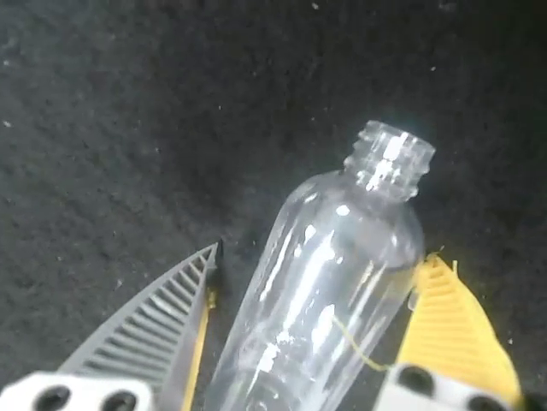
Seen from the camera, the surface at (232, 234) lies at a depth of 0.144 m.
The surface at (508, 201) sits 0.134 m from the camera.
The surface at (191, 302) and the surface at (35, 271) differ in depth, and the closer of them is the surface at (191, 302).
From the viewpoint of this photo, the surface at (337, 129) is 0.128 m away.
A string stretched from the surface at (475, 332) to the surface at (308, 128) would measure 0.075 m.
Looking through the camera, the surface at (475, 332) is about 0.093 m away.
